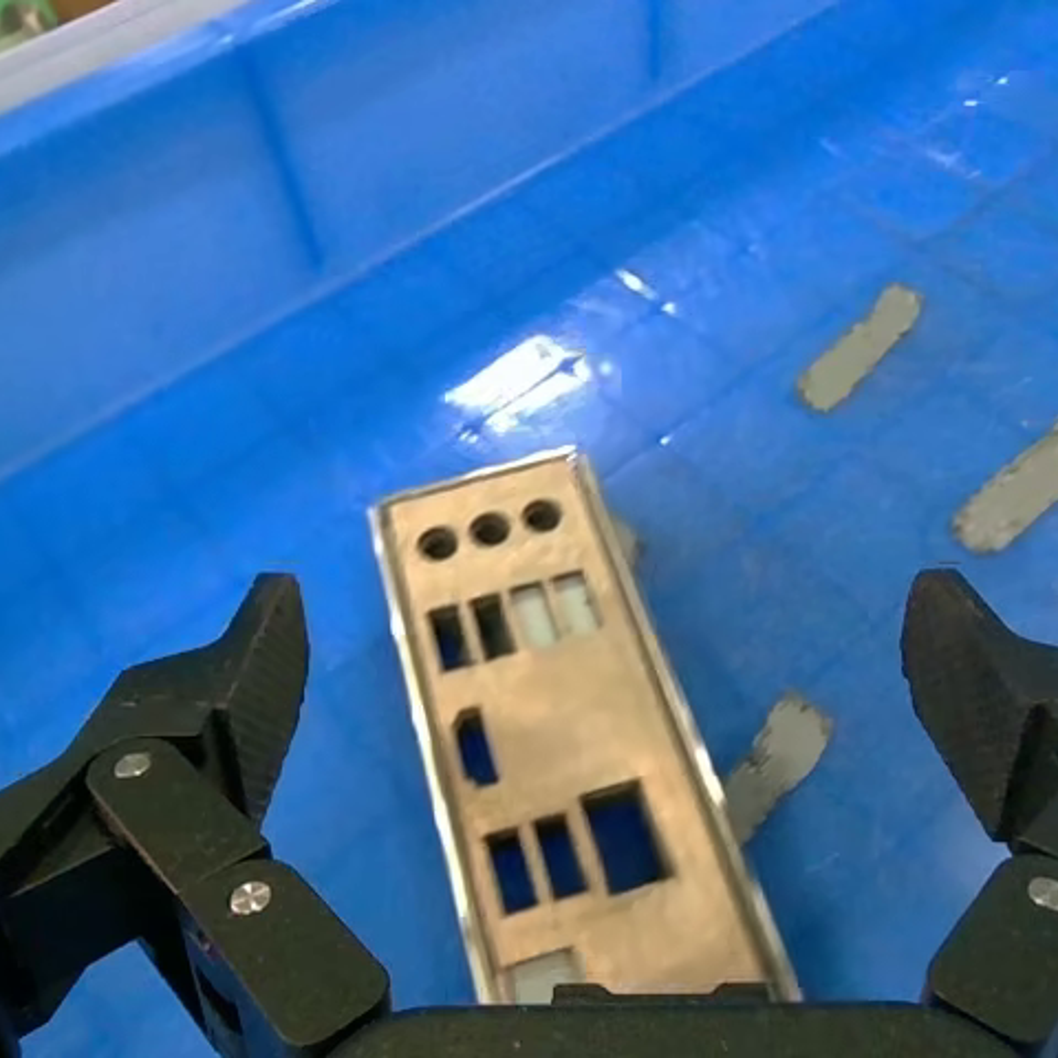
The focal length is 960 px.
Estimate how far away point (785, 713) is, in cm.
21.0
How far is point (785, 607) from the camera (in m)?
0.225
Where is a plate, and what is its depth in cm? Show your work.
Position in the image: (569, 761)
Edge pixels: (431, 790), (691, 719)
Size in pixels = √((691 - 431)² + (790 - 719)²) = 270 px
True size ≈ 5.4 cm
Depth = focal length · true size / size in pixels = 960 · 5.4 / 270 = 19.2 cm
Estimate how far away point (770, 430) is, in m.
0.253
